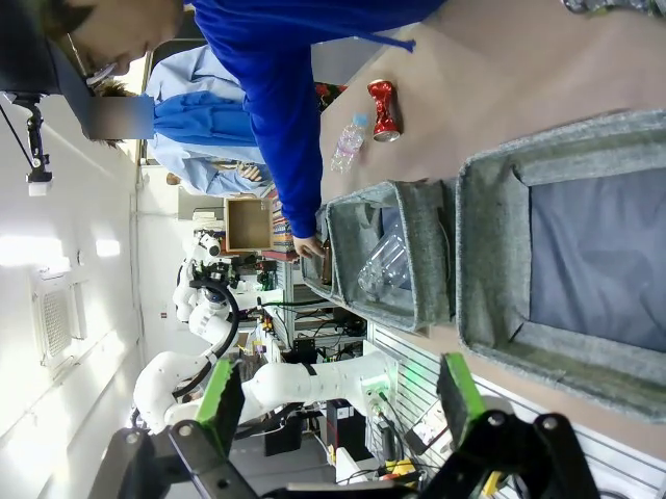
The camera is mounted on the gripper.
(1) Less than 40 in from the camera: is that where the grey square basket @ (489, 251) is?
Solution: yes
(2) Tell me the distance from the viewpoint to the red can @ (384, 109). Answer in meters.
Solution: 0.681 m
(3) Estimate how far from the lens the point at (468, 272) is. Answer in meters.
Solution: 0.415 m
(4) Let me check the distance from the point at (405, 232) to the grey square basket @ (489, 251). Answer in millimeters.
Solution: 119 mm
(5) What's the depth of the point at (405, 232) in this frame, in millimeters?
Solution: 497 mm
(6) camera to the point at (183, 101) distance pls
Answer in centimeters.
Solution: 112.4 cm
